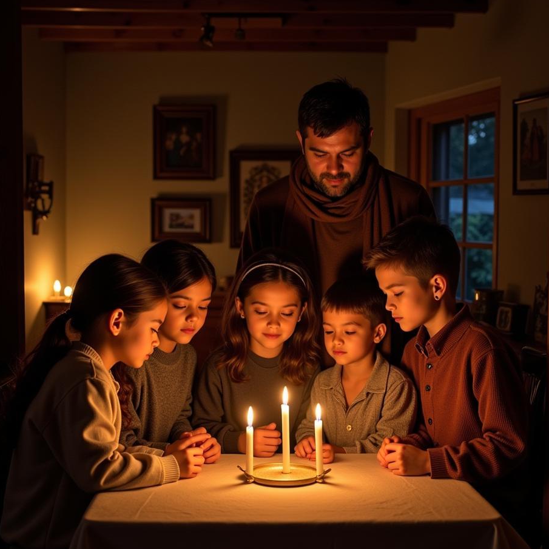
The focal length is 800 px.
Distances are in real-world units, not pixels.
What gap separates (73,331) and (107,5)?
10.5 ft

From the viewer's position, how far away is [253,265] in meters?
2.26

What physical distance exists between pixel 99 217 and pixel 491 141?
3.01 metres

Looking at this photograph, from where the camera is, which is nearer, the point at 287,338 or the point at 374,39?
the point at 287,338

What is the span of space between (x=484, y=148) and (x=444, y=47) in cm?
73

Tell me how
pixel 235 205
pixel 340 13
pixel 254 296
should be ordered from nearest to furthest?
1. pixel 254 296
2. pixel 340 13
3. pixel 235 205

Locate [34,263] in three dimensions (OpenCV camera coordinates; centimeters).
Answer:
(-157, -7, 525)

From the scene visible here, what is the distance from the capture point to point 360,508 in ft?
5.15

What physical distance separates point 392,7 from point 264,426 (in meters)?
3.20

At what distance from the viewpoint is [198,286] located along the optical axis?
7.15ft

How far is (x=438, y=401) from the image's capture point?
2.04 metres

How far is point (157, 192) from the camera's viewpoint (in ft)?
20.1

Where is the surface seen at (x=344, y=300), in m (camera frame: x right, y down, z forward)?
(0.19, 0.07, 2.20)

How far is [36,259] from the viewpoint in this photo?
5285mm

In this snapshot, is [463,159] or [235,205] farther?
[235,205]

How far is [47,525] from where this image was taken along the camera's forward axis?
1.74 meters

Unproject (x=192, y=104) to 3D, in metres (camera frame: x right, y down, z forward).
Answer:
(-0.62, -1.29, 6.05)

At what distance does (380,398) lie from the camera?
216 centimetres

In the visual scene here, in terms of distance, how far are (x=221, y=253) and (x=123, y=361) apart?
14.0 ft

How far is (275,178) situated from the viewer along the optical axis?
5954mm

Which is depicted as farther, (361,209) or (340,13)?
(340,13)

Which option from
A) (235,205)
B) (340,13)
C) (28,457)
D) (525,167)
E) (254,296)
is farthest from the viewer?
(235,205)

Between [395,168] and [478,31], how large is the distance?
1.31 metres
